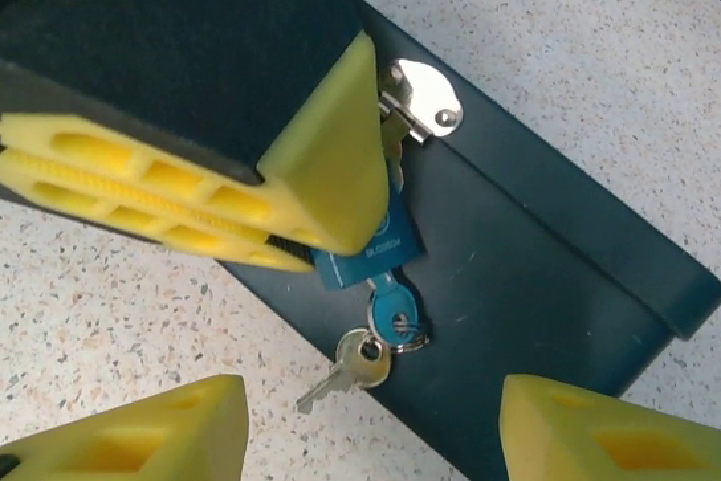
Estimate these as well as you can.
The straight-line distance between the gripper tips and the key at [354, 363] is 3.0 cm.
To bring the tool in line with the dark box at [537, 243], nudge it right.
The dark box at [537, 243] lies at roughly 12.2 cm from the camera.
To touch the padlock at [378, 247], the robot must shift its gripper 0.1 cm to the right, 1.6 cm up and 2.7 cm forward.
